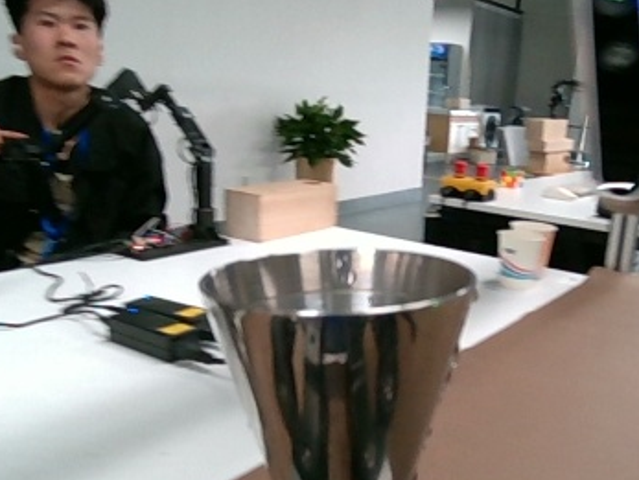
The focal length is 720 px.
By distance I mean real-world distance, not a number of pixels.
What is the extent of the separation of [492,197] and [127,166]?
3.237ft

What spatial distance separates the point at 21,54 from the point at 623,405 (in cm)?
125.4

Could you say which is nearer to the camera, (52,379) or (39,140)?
(52,379)

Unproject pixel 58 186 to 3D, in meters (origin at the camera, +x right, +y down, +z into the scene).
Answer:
(-0.531, -0.105, 1.534)

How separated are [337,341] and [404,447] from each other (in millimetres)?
25

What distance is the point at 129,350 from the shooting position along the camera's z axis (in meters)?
0.802

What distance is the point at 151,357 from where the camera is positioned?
785mm

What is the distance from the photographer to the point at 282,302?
0.450 feet

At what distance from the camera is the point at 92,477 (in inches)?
21.20

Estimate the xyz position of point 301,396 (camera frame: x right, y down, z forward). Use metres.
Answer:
(-0.003, 0.024, 0.106)

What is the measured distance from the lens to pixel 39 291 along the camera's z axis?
3.315ft

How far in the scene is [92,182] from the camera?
1.551 metres

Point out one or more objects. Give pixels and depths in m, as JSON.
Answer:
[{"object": "metal cup", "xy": [337, 383], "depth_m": 0.104}]

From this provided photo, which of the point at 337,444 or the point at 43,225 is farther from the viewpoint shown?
the point at 43,225

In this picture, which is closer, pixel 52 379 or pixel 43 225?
pixel 52 379

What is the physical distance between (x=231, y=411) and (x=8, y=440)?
183 mm

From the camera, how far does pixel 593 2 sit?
229 millimetres

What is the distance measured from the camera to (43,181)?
1539 mm
